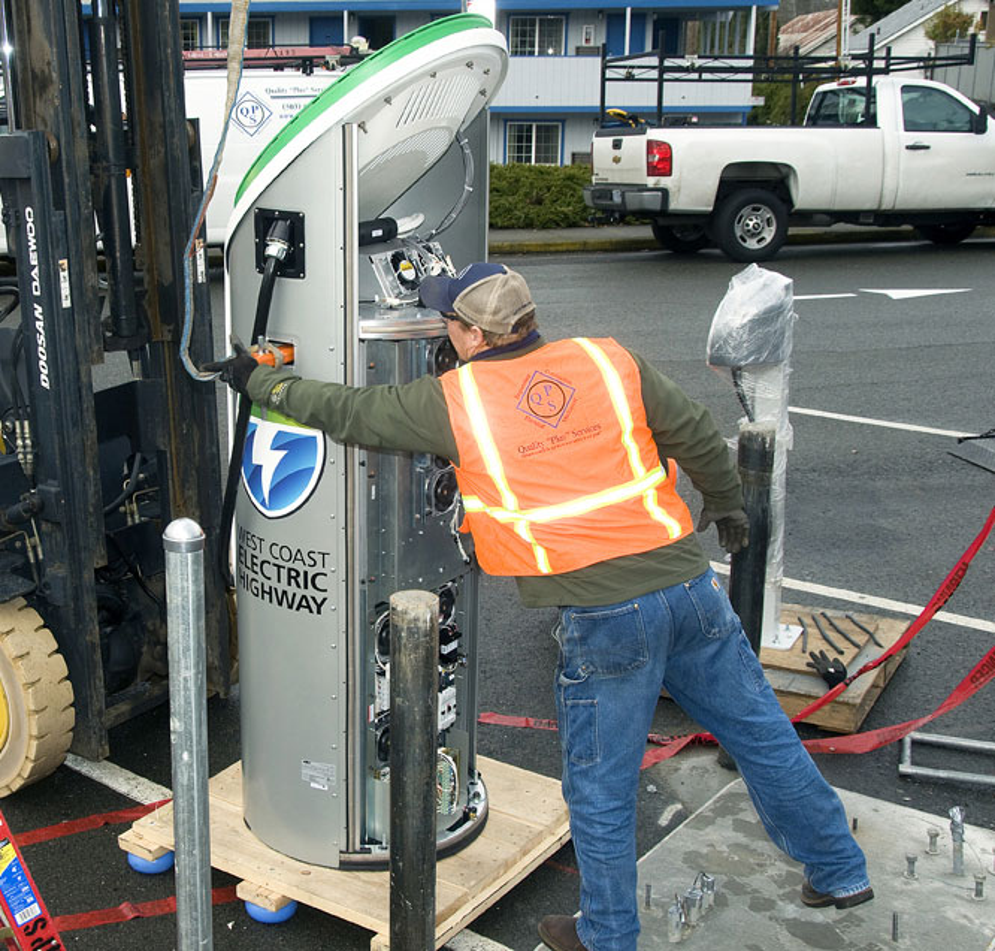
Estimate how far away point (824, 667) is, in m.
5.059
